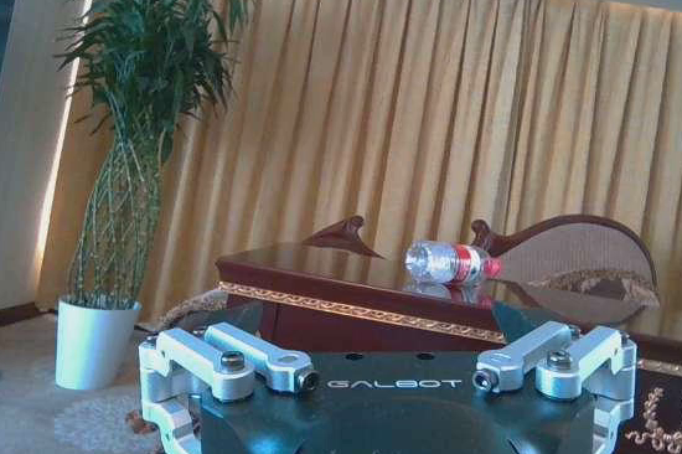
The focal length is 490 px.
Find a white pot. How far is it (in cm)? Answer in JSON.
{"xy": [94, 336], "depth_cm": 198.0}
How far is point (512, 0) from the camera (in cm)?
274.9
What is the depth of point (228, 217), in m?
2.776
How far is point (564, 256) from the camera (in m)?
2.108
